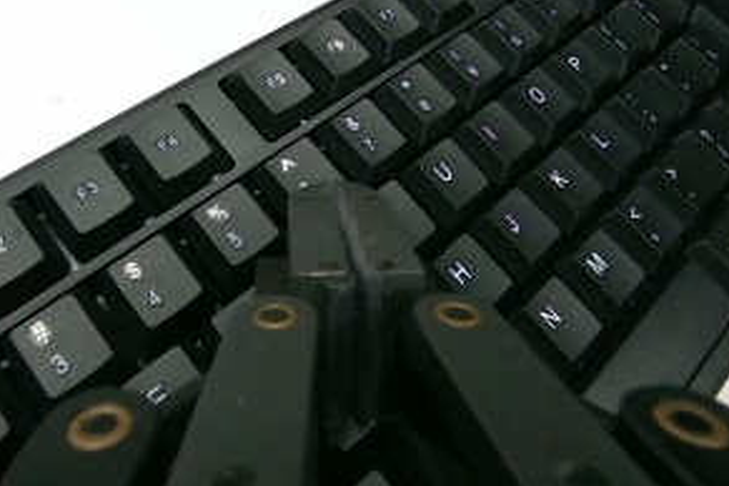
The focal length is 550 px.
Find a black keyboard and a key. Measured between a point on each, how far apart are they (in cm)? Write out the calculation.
Black keyboard: at (554, 81), depth: about 14.1 cm
Key: at (176, 159), depth: about 11.1 cm
Gap in the image plane: about 9.5 cm
Depth gap = 14.1 - 11.1 = 3.0 cm
Straight-line distance = sqrt(gap in the image plane^2 + depth gap^2) = sqrt(9.5^2 + 3.0^2) = 10.0 cm
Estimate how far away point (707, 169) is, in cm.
13.9
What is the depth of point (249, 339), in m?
0.07
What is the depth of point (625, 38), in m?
0.15
